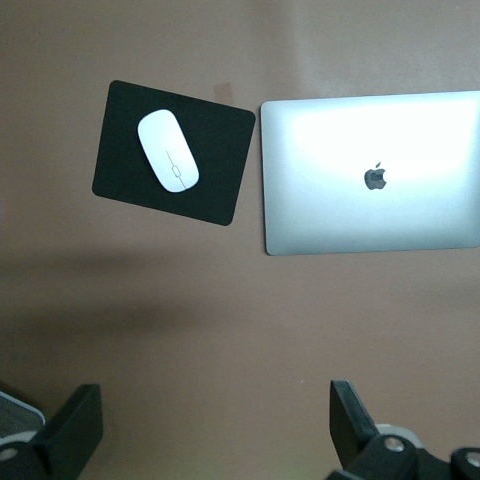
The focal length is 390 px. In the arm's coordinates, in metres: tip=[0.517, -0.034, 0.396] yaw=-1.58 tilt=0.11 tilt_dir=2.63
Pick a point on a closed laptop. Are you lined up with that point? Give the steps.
Closed laptop: pixel (376, 172)
Where the gripper would land: (250, 236)
Offset right in the image ≈ 0.174 m
Offset up in the image ≈ 0.087 m
Image right, in the arm's axes = (cos(yaw), sin(yaw)) = (cos(-1.58), sin(-1.58)) = (-0.009, -1.000)
Image up, in the arm's axes = (-sin(yaw), cos(yaw)) = (1.000, -0.009)
Move = offset right × image right + offset up × image up = 0.174 × (-0.009, -1.000) + 0.087 × (1.000, -0.009) = (0.085, -0.175) m
New position = tip + move = (0.517, -0.034) + (0.085, -0.175) = (0.602, -0.209) m
Distance to move = √(0.085² + (-0.175)²) = 0.195 m
Lined up (within 0.02 m)? 0.195 ≥ 0.02, so no
